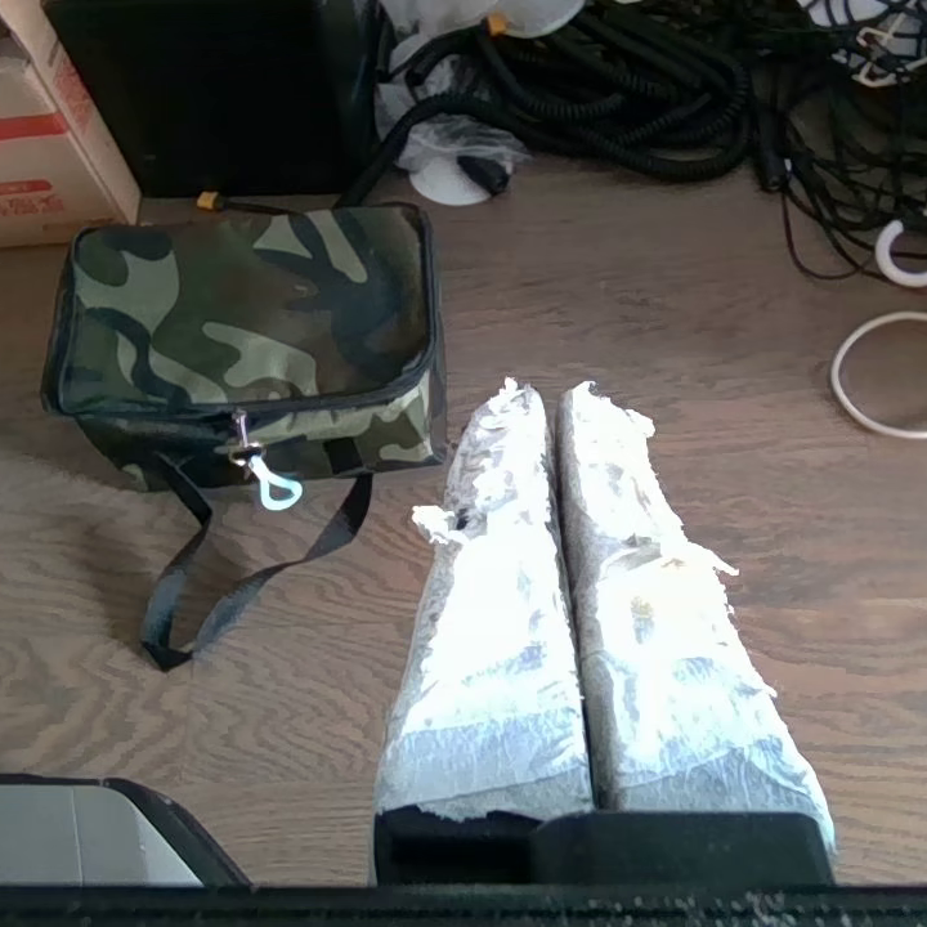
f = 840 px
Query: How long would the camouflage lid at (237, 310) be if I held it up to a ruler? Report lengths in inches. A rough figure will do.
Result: roughly 12 in
